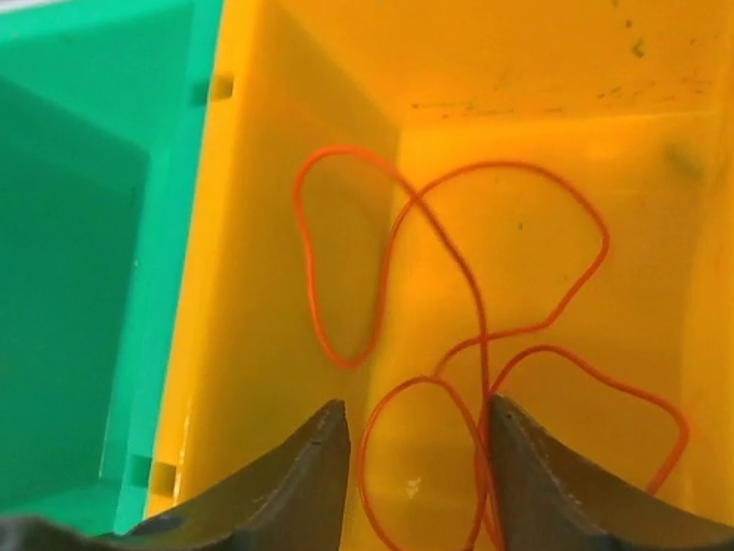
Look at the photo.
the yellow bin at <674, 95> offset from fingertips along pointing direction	2.7 inches
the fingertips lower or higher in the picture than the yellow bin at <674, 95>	lower
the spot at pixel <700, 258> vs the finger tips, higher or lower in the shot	higher
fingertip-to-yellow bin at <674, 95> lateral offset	right 2.7 inches
